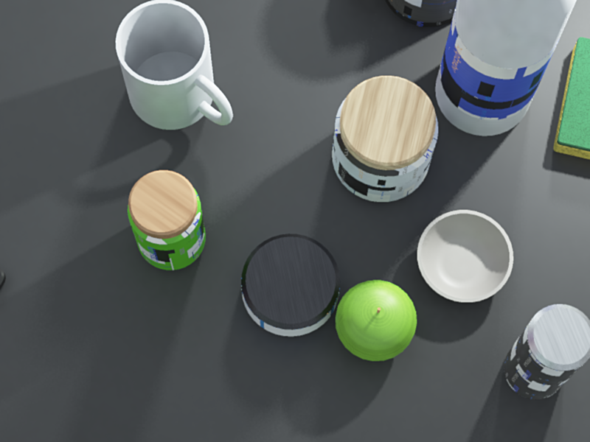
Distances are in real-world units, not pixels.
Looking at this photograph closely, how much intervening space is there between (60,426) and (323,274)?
0.851ft

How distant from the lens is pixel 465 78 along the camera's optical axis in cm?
122.7

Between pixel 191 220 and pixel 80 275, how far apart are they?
147 mm

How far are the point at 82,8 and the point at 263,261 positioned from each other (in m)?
0.308

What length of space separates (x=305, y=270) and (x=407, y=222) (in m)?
0.112

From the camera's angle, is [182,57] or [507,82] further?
[182,57]

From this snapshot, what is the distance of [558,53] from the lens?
1.350m

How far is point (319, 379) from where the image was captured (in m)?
1.258

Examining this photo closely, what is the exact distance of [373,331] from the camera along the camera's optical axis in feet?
3.967

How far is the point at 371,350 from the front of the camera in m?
1.217

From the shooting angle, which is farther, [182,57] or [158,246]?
[182,57]

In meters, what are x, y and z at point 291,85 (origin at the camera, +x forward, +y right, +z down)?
(1.338, -0.003, -0.124)

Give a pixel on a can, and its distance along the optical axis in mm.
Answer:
(290,284), 1246 mm

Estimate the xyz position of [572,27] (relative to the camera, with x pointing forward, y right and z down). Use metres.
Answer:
(1.358, 0.258, -0.180)

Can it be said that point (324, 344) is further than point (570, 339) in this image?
Yes

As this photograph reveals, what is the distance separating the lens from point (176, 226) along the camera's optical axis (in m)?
1.185

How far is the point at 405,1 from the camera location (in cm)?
131.4

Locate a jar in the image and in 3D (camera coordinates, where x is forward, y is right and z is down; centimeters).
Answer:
(384,138), at (122.1, 7.5, -6.9)

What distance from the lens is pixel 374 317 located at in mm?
1210
